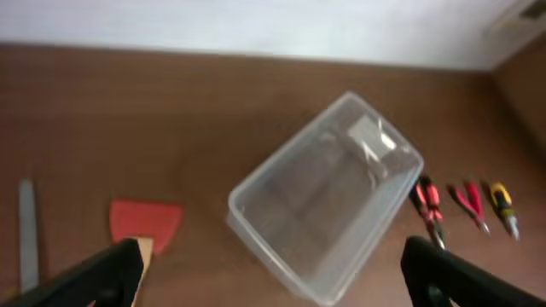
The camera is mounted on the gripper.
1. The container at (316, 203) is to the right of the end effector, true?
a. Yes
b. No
a
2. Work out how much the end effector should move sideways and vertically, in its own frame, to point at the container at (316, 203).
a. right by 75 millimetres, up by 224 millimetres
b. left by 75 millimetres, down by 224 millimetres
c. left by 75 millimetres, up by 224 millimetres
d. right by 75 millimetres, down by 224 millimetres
d
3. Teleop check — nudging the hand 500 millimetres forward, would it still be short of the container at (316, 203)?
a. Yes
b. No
b
